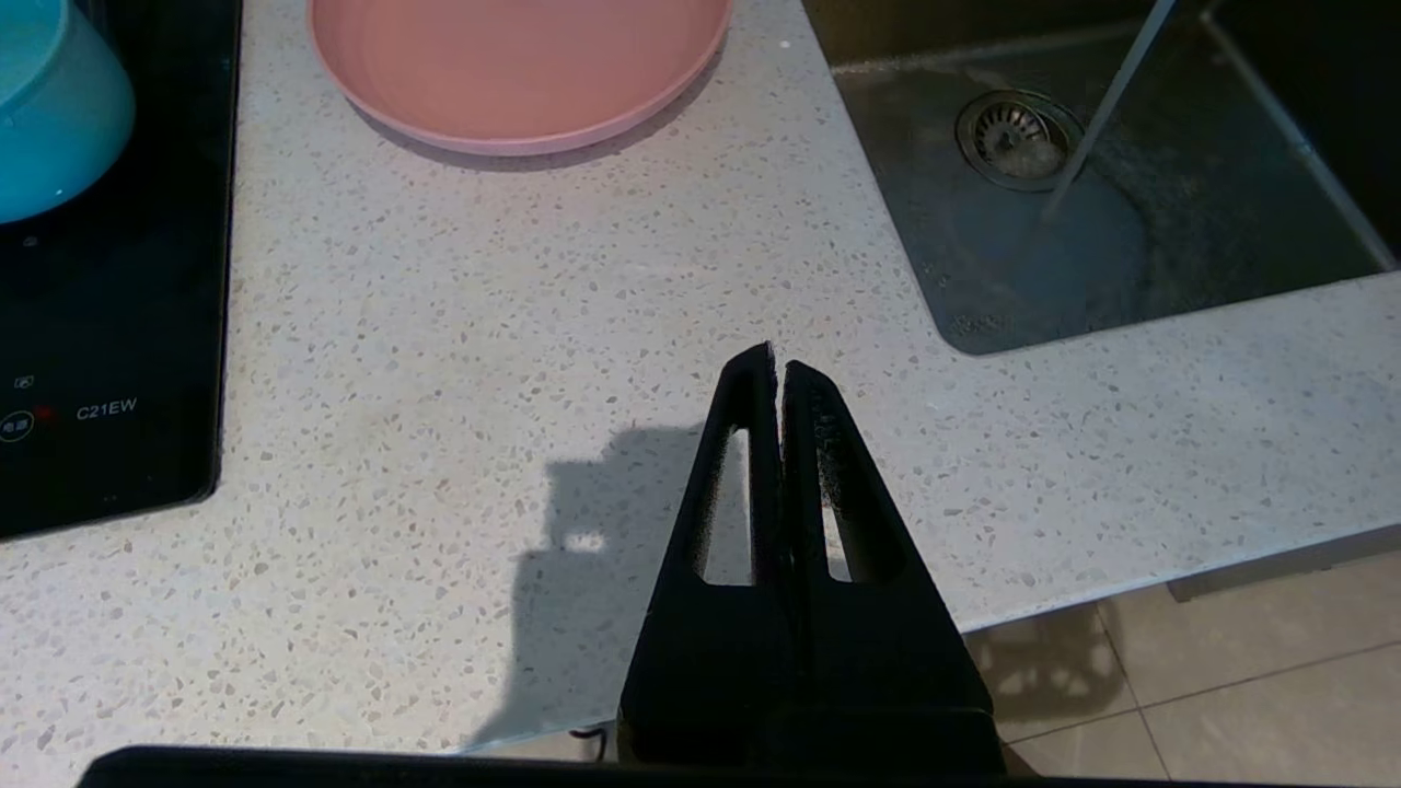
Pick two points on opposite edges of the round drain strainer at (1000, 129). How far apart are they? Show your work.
Physical size ≈ 10.2 cm
Endpoints: (964, 109), (1064, 165)
Size in the image = √((1064 − 964)² + (165 − 109)²) = 115 px
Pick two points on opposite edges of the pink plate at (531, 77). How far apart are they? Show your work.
Physical size ≈ 15.9 cm
Endpoints: (333, 77), (695, 77)
Size in the image = 695 − 333 = 362 px
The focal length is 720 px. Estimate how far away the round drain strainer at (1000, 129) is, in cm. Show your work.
Distance = focal length × physical size / size in the image = 720 × 10.2 / 115 = 63.9 cm
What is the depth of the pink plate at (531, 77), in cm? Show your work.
Distance = focal length × physical size / size in the image = 720 × 15.9 / 362 = 31.6 cm
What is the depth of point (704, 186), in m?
0.322
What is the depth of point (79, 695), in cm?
23.5
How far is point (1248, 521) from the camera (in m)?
0.265
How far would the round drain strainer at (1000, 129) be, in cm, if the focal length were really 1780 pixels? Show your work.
Distance = focal length × physical size / size in the image = 1780 × 10.2 / 115 = 157.9 cm
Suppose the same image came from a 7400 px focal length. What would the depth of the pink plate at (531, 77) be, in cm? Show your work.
Distance = focal length × physical size / size in the image = 7400 × 15.9 / 362 = 325.0 cm
